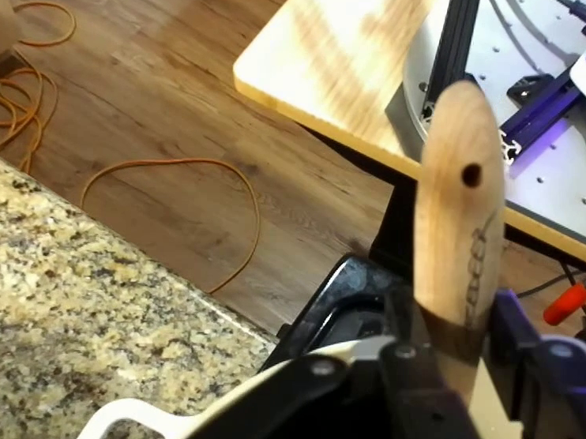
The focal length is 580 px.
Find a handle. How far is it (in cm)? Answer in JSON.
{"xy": [460, 188], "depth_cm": 13.8}
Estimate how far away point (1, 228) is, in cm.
43.0
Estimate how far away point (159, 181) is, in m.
1.46
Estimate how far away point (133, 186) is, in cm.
144.2
